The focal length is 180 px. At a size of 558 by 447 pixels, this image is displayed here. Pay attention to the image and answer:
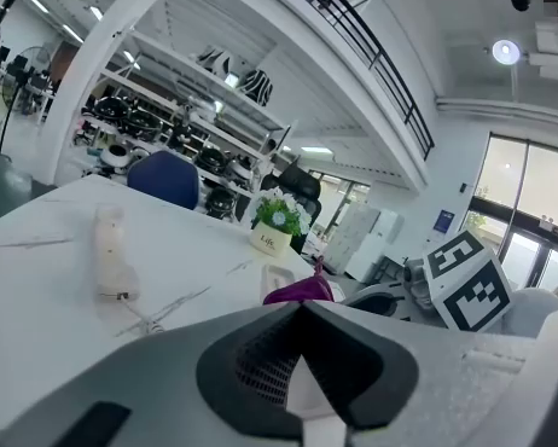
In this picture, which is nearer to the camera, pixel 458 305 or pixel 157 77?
pixel 458 305

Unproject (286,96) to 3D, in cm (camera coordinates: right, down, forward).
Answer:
(10.1, -245.1, 303.4)

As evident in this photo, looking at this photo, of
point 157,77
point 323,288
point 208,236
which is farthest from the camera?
point 157,77

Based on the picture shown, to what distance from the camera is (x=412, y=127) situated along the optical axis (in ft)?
8.797

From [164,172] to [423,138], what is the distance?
445.1 cm

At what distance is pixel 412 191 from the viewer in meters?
3.341

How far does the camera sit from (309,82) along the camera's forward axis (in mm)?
2321

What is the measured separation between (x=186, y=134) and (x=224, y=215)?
3.980 m

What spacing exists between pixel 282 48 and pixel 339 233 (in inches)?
152.90

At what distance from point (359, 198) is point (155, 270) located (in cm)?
488.3

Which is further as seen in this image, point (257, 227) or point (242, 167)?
point (242, 167)

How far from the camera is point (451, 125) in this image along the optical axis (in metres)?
2.798

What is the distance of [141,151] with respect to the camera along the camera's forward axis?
73.96 inches

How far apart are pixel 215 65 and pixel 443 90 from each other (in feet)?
15.776

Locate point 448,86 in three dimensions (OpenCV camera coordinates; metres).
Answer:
(3.984, -3.251, 2.535)

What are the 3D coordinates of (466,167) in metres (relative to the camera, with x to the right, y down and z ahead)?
(3.772, -1.081, 2.460)

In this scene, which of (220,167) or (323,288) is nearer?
(323,288)

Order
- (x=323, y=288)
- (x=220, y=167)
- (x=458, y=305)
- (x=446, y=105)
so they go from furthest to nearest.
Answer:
(x=446, y=105) > (x=220, y=167) > (x=323, y=288) > (x=458, y=305)

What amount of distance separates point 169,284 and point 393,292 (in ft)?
0.995

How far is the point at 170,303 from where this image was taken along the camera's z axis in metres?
0.221

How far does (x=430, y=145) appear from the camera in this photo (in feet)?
10.055

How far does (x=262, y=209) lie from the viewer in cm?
52.0

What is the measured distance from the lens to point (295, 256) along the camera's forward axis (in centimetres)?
64.7
